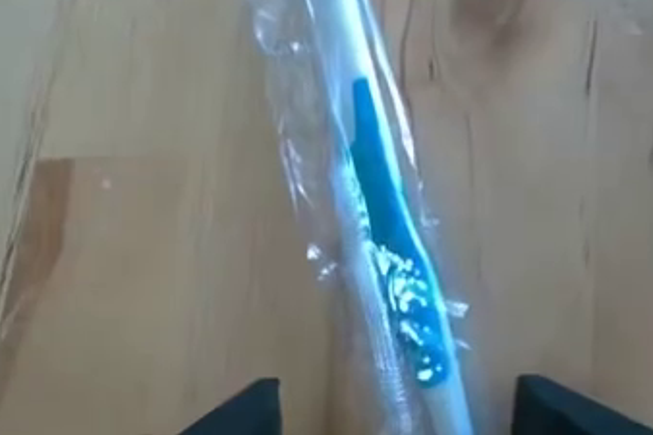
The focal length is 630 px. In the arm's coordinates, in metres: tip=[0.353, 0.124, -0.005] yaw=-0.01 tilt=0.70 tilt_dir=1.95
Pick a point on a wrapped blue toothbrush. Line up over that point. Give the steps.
Wrapped blue toothbrush: pixel (387, 292)
Where the gripper would land: (411, 399)
Gap right in the picture ≈ -0.004 m
Gap up in the picture ≈ 0.019 m
Picture right, in the arm's axes = (cos(yaw), sin(yaw)) = (cos(-0.01), sin(-0.01)) = (1.000, -0.010)
Picture up, in the arm's axes = (-sin(yaw), cos(yaw)) = (0.010, 1.000)
Move = gap right * picture right + gap up * picture up = -0.004 * (1.000, -0.010) + 0.019 * (0.010, 1.000) = (-0.004, 0.019) m
New position = tip + move = (0.353, 0.124) + (-0.004, 0.019) = (0.349, 0.143) m
Length of the move = sqrt((-0.004)^2 + 0.019^2) = 0.019 m
Lined up before the move (within 0.02 m)? 0.019 < 0.02, so yes
